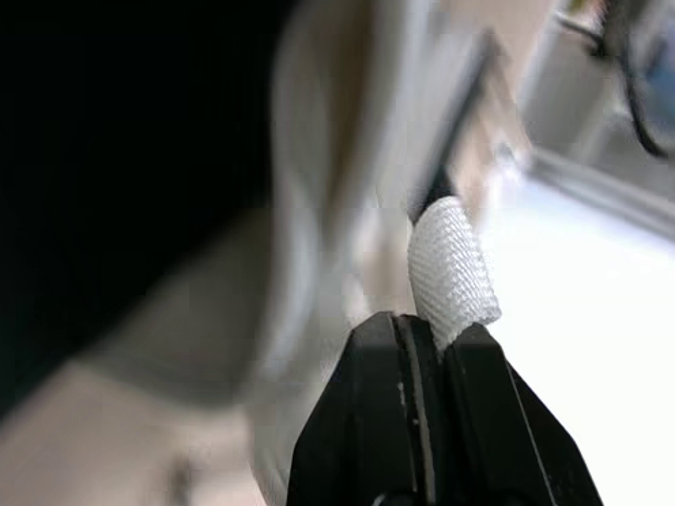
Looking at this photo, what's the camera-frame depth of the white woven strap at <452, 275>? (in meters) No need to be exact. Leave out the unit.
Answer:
0.08
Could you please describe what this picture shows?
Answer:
A close-up, partly blurred view shows a black gripper at the bottom with a piece of white woven material at its tips, next to blurry pale material and a large black area, with a bright white surface on the right.
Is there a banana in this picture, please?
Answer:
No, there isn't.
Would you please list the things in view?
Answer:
Black gripper, white woven piece, blurry pale material, black area, bright white surface, dark cable-like shape
